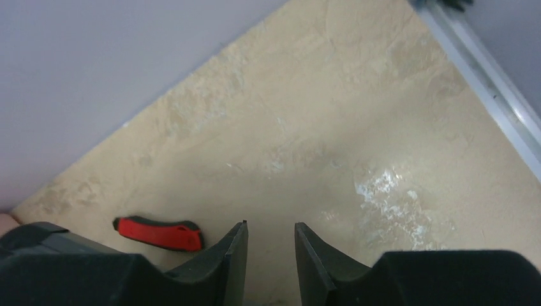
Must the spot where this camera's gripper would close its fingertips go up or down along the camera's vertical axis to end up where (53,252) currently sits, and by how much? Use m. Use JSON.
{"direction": "down", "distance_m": 0.042}

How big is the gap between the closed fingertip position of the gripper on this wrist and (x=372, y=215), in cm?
20.9

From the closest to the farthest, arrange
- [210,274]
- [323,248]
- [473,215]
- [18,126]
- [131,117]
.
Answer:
[210,274] → [323,248] → [473,215] → [18,126] → [131,117]

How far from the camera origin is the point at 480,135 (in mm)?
290

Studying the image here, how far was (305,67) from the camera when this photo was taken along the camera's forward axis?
1.131 feet

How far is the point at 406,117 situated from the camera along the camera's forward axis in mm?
311

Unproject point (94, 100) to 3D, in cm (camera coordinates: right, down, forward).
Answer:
(-23.0, -7.1, 34.9)

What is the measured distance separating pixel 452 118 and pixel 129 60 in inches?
14.47

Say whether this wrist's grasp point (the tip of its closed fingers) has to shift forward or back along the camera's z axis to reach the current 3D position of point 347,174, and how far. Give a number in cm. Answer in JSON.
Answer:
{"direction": "forward", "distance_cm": 18.1}

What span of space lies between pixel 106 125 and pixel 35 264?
0.437m

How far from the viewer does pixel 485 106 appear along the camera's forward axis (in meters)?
0.291

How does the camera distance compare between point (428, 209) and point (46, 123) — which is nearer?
point (428, 209)

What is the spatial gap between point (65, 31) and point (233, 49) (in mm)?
186

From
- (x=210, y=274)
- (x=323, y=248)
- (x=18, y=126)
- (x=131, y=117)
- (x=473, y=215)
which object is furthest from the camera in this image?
(x=131, y=117)

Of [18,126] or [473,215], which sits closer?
[473,215]

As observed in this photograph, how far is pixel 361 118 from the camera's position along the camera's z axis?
12.78 inches

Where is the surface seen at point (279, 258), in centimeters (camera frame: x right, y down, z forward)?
(0.5, 12.8, 34.8)

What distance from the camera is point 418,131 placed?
0.307m

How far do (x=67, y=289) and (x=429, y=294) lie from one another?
0.134ft

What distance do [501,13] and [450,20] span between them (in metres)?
0.047

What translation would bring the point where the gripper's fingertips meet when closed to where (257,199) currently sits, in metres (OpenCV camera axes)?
(-0.021, 0.020, 0.212)

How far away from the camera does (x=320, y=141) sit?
13.27 inches

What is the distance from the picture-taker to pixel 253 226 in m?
0.358

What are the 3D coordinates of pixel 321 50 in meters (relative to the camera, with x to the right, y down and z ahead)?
(0.057, -0.130, 0.340)

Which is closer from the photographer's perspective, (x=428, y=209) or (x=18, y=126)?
(x=428, y=209)

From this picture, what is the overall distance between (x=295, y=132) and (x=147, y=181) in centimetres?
23.0

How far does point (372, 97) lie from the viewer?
32.1 centimetres
